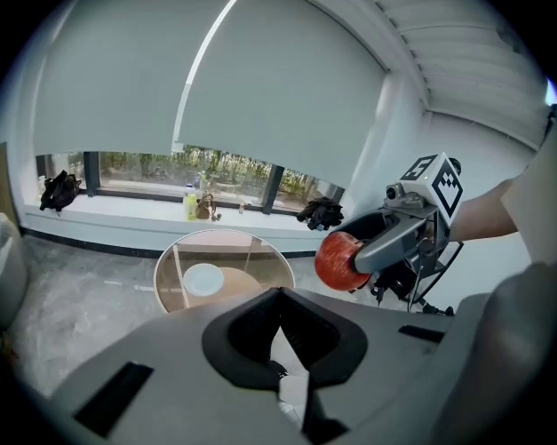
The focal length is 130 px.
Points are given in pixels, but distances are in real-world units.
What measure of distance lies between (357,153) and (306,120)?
0.84 meters

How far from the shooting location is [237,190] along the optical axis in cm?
132.9

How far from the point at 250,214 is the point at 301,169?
0.68 metres

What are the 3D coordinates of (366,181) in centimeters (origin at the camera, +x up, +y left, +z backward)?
(50.8, -108.2, -144.2)

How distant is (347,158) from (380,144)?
462mm

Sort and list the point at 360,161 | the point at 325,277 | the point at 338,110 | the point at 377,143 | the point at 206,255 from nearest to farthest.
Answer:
the point at 325,277 < the point at 206,255 < the point at 338,110 < the point at 377,143 < the point at 360,161

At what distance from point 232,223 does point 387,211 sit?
1.06 meters

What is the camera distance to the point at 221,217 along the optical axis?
1.10m

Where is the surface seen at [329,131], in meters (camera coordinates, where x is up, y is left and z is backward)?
(0.929, -0.513, -1.171)

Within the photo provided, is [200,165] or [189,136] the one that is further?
[200,165]

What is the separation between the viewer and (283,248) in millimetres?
1437

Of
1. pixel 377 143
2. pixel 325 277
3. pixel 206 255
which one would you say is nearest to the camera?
pixel 325 277

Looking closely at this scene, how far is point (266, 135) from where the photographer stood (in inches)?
39.42

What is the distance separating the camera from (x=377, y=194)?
1527 millimetres

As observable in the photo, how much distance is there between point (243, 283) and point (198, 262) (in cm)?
23.5

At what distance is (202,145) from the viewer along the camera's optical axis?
34.00 inches

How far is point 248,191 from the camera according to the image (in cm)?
137.4

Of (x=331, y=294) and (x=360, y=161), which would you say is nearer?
(x=331, y=294)

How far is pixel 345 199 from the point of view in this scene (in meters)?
1.72

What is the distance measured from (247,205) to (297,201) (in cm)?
64.4

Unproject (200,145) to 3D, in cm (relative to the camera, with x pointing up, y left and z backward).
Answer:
(58.9, 59.4, -85.9)

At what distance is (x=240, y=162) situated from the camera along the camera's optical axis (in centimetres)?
119.7

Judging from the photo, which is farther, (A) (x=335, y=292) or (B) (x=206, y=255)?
(A) (x=335, y=292)
